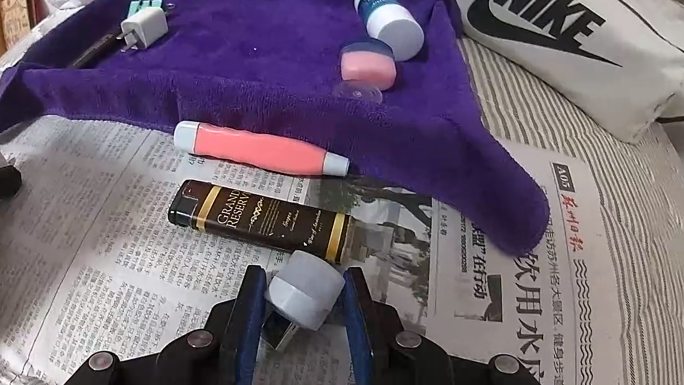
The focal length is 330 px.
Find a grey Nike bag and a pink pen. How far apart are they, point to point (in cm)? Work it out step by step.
Grey Nike bag: at (560, 16), depth ≈ 17.4 cm
Pink pen: at (258, 149), depth ≈ 15.1 cm
Difference in the image plane ≈ 25.6 cm
Depth difference = 17.4 - 15.1 = 2.3 cm
Distance = √(difference in the image plane² + depth difference²) = √(25.6² + 2.3²) = 25.7 cm
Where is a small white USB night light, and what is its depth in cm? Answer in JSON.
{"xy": [304, 291], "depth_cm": 10.5}
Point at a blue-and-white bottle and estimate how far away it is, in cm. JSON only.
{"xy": [386, 14], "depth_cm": 19.8}
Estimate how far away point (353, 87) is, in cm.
16.7
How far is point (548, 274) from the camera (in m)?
0.12
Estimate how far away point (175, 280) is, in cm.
12.5
